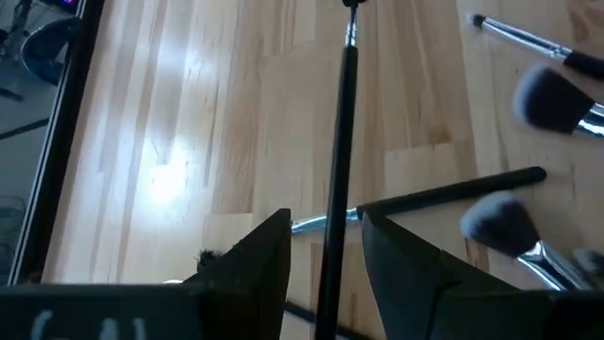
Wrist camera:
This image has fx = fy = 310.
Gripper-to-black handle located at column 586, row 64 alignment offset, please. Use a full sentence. Aligning the claw with the black handle located at column 586, row 64 in the end effector's frame takes 10.6 cm to the right and 5.5 cm up.
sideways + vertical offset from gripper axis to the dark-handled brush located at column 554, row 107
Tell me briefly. It's 9.3 cm to the right and 3.8 cm up.
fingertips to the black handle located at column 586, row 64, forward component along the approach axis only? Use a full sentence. The fingertips would draw level with the black handle located at column 586, row 64 after a forward move of 3.6 cm.
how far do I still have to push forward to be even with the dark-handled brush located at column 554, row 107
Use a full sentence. Along the gripper's pointing direction, the dark-handled brush located at column 554, row 107 lies ahead of the fingertips by 3.0 cm.
